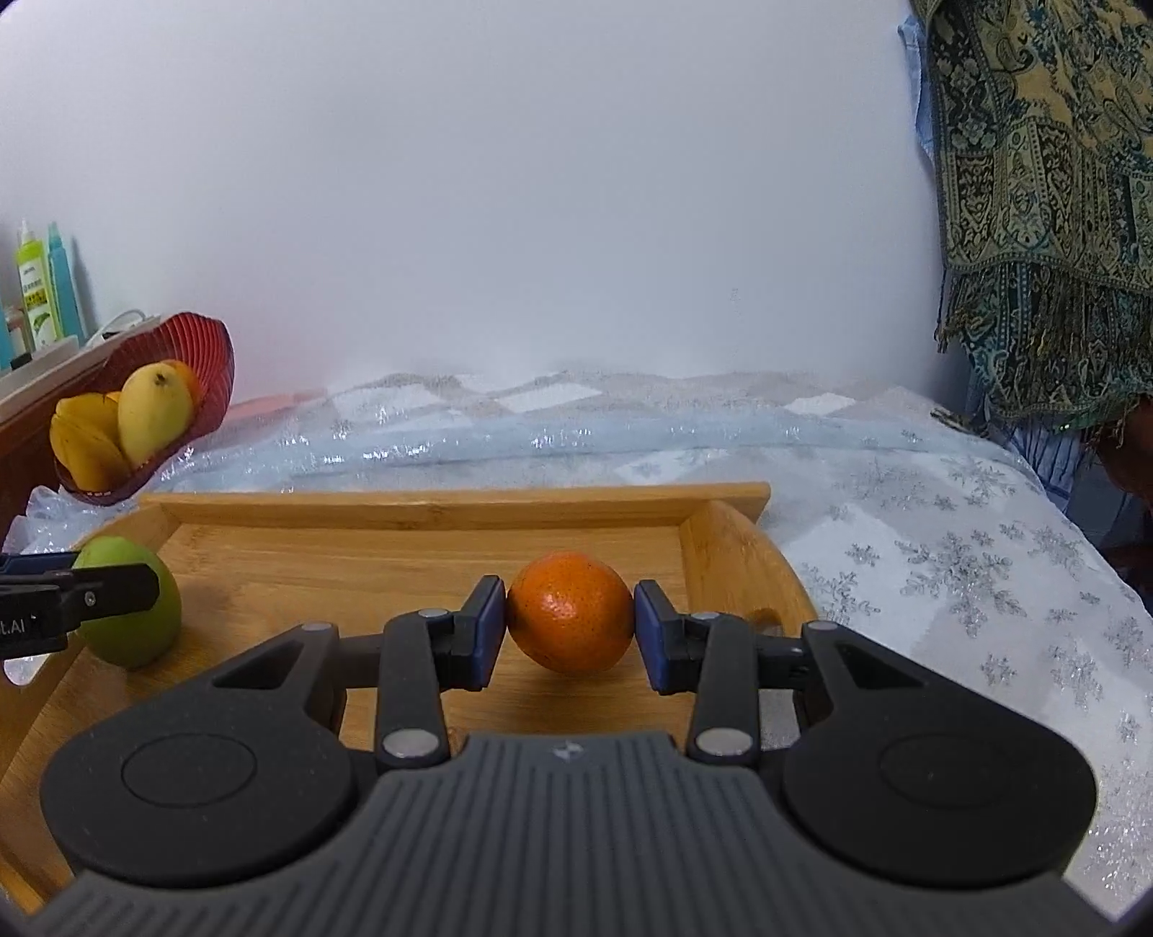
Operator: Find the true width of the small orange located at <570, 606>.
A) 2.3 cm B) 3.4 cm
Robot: B
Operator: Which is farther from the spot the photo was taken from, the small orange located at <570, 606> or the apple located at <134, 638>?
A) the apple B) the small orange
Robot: A
